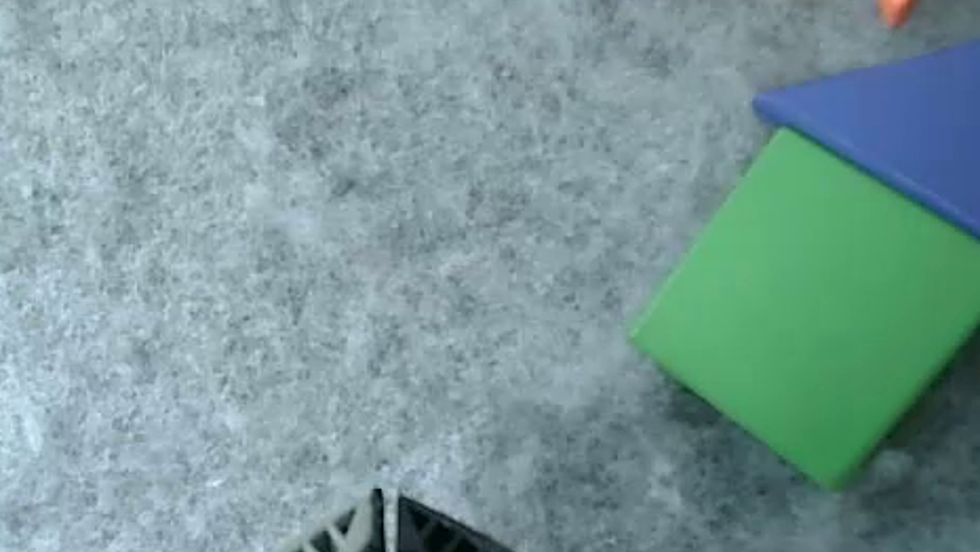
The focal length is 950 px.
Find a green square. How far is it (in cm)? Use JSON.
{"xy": [827, 296], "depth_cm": 12.5}
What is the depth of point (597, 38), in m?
0.149
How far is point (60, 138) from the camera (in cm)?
18.8
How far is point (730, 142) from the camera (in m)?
0.141
